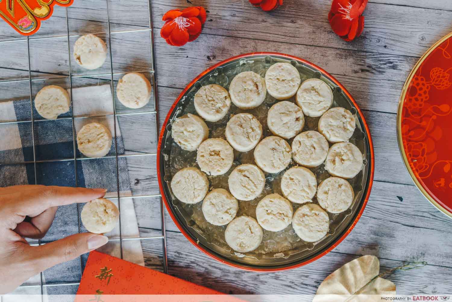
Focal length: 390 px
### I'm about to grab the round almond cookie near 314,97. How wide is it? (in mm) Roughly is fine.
The span of the round almond cookie near 314,97 from edge to edge is 33 millimeters.

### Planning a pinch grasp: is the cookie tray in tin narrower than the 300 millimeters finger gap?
Yes.

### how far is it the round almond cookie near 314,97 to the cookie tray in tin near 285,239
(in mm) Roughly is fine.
The straight-line distance between the round almond cookie near 314,97 and the cookie tray in tin near 285,239 is 129 millimeters.

